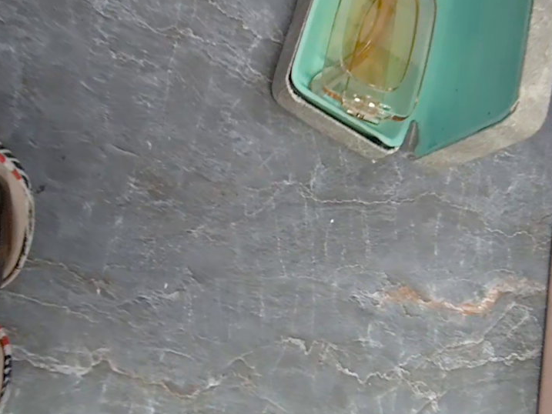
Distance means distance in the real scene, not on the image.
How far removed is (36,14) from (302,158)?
12.1cm

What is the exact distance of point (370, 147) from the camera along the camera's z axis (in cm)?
24.9

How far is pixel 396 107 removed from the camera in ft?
0.794

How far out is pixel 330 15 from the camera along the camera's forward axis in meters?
0.243

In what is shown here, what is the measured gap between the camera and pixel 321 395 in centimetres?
23.2

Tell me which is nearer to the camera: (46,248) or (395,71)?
(46,248)

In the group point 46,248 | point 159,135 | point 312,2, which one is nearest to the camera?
point 46,248

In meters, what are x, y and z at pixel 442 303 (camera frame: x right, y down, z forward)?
(0.088, 0.049, 0.274)

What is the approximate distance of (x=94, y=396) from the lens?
0.187 m

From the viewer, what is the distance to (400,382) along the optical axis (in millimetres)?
254

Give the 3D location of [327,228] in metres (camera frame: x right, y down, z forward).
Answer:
(0.024, 0.011, 0.247)

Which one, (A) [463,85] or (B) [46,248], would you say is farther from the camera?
(A) [463,85]

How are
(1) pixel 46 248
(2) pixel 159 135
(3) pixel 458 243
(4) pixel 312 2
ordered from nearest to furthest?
1. (1) pixel 46 248
2. (2) pixel 159 135
3. (4) pixel 312 2
4. (3) pixel 458 243

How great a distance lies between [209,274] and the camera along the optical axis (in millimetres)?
216

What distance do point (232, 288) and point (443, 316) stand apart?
0.403 feet

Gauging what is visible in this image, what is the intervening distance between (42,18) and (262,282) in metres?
0.129

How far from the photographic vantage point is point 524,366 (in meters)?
0.297

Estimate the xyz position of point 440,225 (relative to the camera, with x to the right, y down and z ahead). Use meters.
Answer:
(0.088, 0.011, 0.281)

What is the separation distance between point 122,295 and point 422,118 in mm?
157

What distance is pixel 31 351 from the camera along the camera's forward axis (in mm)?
180

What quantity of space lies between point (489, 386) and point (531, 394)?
0.037m

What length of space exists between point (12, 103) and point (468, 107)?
0.178 m
